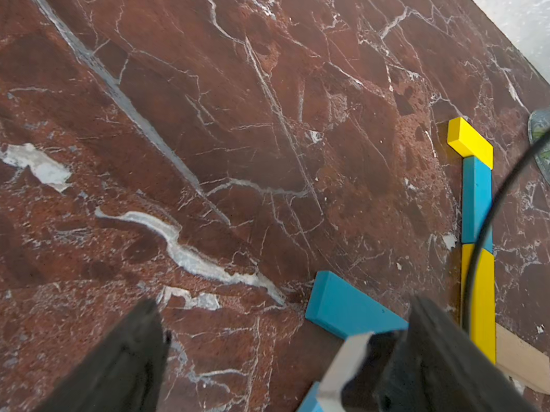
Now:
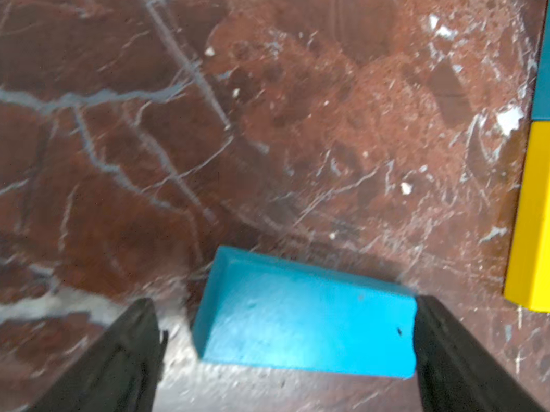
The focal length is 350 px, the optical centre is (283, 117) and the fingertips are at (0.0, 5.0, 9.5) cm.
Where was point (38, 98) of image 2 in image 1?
[259, 187]
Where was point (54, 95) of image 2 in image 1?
[265, 187]
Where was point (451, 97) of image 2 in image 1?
[417, 221]
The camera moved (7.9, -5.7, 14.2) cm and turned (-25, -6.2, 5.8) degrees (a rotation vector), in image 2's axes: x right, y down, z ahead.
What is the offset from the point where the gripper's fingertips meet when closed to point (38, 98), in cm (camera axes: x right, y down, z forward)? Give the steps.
Match in image 1: (259, 187)
Lens distortion: small
Without the rotation = (259, 187) rotated by (25, 6.2, -5.8) degrees = (297, 32)
Shift in x = 297 - 38 = 259 px
Pixels from centre = 297 - 283 = 14 px
Depth = (focal length × move right - pixels from centre × move ahead) / shift = (350 × 7.9 - 14 × 14.2) / 259 = (2765 - 198.8) / 259 = 2566.2 / 259 = 9.9 cm
Right of the camera = (x - centre x) × depth / focal length = (38 - 283) × 9.9 / 350 = -6.9 cm
Down from the camera = (y - centre y) × depth / focal length = (98 - 117) × 9.9 / 350 = -0.5 cm
Offset = (right, down, depth) - fingertips = (-6.9, -0.5, 9.9) - (0.0, 5.0, 9.5) = (-6.9, -5.5, 0.4) cm
Between the fingers? no
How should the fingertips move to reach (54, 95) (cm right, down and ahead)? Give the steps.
Match in image 1: (265, 187)
Lens distortion: small
Without the rotation = (265, 187) rotated by (25, 6.2, -5.8) degrees = (303, 31)
Shift in x = 303 - 54 = 249 px
Pixels from centre = 303 - 283 = 20 px
Depth = (focal length × move right - pixels from centre × move ahead) / shift = (350 × 7.9 - 20 × 14.2) / 249 = (2765 - 284) / 249 = 2481 / 249 = 10.0 cm
Right of the camera = (x - centre x) × depth / focal length = (54 - 283) × 10.0 / 350 = -6.5 cm
Down from the camera = (y - centre y) × depth / focal length = (95 - 117) × 10.0 / 350 = -0.6 cm
Offset = (right, down, depth) - fingertips = (-6.5, -0.6, 10.0) - (0.0, 5.0, 9.5) = (-6.5, -5.6, 0.5) cm
Between the fingers? no
